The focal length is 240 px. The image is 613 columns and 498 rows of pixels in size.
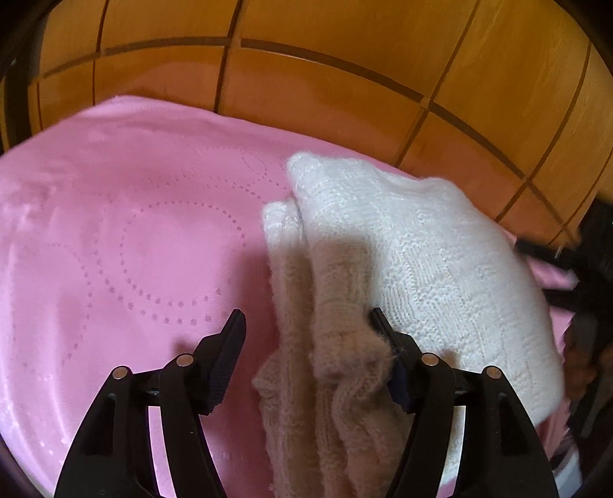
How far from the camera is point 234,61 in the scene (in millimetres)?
291

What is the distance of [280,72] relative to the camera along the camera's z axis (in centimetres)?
31.4

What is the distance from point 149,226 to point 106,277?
0.178ft

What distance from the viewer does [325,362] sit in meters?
0.092

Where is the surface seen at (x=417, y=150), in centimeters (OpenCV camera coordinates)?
(22.4, -21.7, 40.7)

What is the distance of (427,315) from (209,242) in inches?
6.01

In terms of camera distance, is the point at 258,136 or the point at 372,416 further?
the point at 258,136

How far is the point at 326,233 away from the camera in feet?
0.452

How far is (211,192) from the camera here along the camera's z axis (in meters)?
0.198

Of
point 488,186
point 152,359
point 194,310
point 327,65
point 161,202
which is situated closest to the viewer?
point 152,359

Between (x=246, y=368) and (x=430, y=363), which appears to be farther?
(x=246, y=368)

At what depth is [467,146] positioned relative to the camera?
1.237ft

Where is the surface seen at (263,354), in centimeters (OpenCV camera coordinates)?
(-2.4, 5.4, 12.4)

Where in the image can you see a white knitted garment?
[428,261]

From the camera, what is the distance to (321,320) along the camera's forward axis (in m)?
0.106

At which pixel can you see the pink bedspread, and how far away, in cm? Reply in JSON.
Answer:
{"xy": [114, 249], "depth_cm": 13.0}

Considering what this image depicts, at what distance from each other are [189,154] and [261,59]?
234mm

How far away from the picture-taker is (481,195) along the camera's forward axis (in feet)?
1.508

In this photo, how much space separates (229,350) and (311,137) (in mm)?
394
